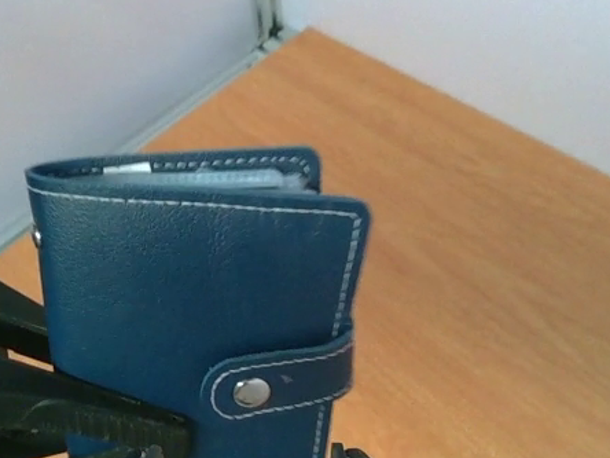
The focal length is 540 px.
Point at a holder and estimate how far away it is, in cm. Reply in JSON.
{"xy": [193, 301], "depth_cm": 13.2}
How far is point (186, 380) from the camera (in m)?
0.142
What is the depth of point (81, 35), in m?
0.585
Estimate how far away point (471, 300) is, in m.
0.491
